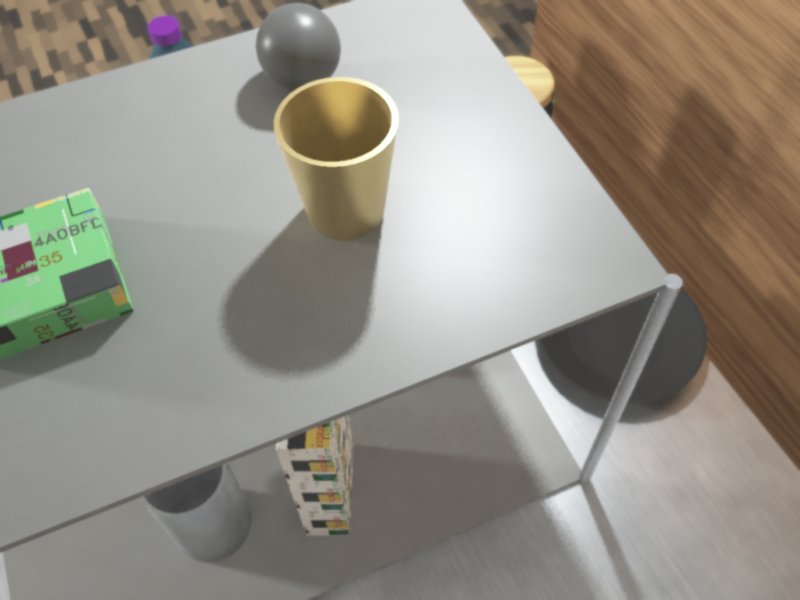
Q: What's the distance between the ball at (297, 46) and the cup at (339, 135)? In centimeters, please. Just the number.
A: 7.7
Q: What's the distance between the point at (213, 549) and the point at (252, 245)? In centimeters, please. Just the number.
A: 30.0
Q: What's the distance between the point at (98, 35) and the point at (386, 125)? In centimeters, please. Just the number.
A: 225.5
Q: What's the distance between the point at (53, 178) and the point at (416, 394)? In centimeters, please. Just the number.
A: 38.3
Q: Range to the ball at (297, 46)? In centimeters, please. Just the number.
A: 52.8
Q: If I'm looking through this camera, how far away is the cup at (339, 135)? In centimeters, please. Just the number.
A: 49.5
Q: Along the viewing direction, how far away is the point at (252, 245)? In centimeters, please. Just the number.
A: 50.0
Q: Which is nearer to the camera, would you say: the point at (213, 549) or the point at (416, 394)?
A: point at (213, 549)
